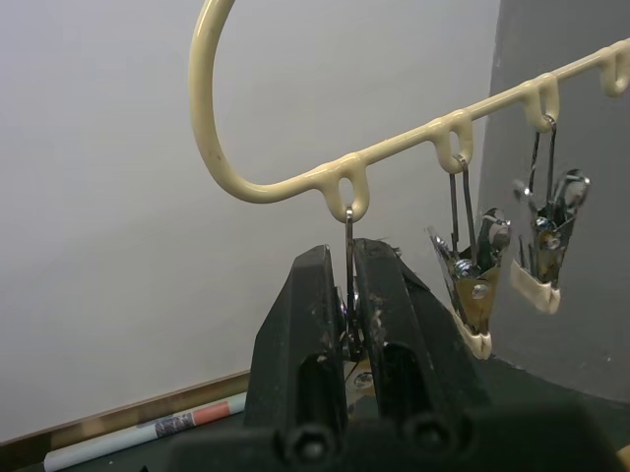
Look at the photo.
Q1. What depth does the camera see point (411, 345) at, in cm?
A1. The depth is 6.5 centimetres.

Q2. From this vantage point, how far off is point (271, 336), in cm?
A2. Close to 7.2 centimetres.

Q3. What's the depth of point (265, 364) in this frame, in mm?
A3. Close to 67 millimetres.

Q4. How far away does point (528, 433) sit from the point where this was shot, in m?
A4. It's roughly 0.043 metres from the lens.

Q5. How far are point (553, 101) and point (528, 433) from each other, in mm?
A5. About 171 millimetres.

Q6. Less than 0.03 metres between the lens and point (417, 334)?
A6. No

